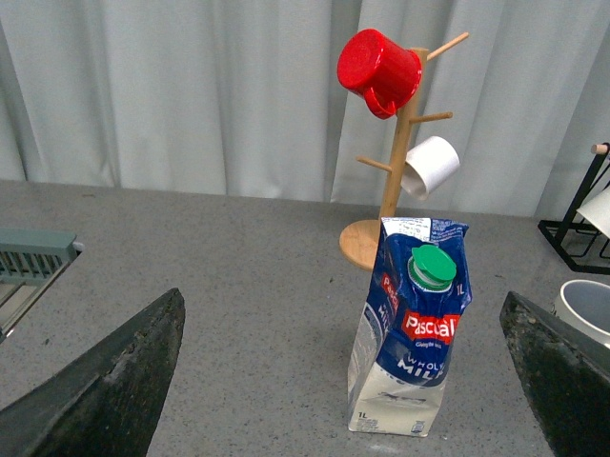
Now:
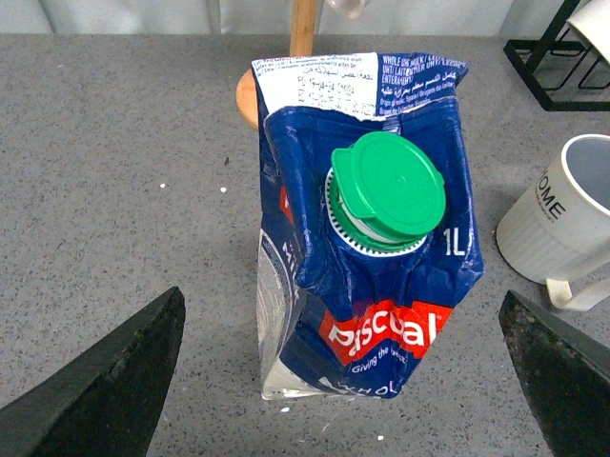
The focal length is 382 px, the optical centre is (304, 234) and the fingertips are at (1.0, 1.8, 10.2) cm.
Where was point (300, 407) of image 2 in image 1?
[375, 441]
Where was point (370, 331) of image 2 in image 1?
[424, 329]
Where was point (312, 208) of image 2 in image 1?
[403, 268]
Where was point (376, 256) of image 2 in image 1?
[428, 291]
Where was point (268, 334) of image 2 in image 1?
[358, 378]
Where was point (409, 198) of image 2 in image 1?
[440, 267]
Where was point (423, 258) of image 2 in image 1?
[448, 297]
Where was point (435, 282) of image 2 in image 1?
[452, 305]
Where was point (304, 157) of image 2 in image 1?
[401, 250]
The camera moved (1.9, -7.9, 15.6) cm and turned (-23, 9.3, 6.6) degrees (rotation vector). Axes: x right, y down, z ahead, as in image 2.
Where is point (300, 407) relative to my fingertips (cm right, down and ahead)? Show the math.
Match in image 1: (375, 441)
Lens distortion: small
With the camera's turn undone = (375, 441) rotated by (23, -9.3, -6.6) degrees = (319, 264)
Shift in y = 264 - 407 = -143 px
Pixels from centre = 264 - 234 = 30 px
Depth = (focal length * move down - pixels from centre * move ahead) / shift = (382 * (-7.9) - 30 * 15.6) / (-143) = (-3017.8 - 468) / (-143) = -3485.8 / (-143) = 24.4 cm
Right of the camera ≈ -0.3 cm
Down from the camera ≈ 11.2 cm
Offset = (right, down, depth) - fingertips = (-0.3, 11.2, 24.4) - (1.0, 1.8, 10.2) = (-1.3, 9.4, 14.2) cm
Between the fingers? no
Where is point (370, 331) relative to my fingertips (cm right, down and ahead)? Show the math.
Match in image 1: (424, 329)
Lens distortion: small
With the camera's turn undone = (424, 329) rotated by (23, -9.3, -6.6) degrees = (358, 162)
Shift in y = 162 - 331 = -169 px
Pixels from centre = 162 - 234 = -72 px
Depth = (focal length * move down - pixels from centre * move ahead) / shift = (382 * (-7.9) - (-72) * 15.6) / (-169) = (-3017.8 - (-1123.2)) / (-169) = -1894.6 / (-169) = 11.2 cm
Right of the camera = (x - centre x) * depth / focal length = (370 - 304) * 11.2 / 382 = 1.9 cm
Down from the camera = (y - centre y) * depth / focal length = (331 - 234) * 11.2 / 382 = 2.8 cm
Offset = (right, down, depth) - fingertips = (1.9, 2.8, 11.2) - (1.0, 1.8, 10.2) = (0.9, 1.0, 1.0) cm
Between the fingers? maybe
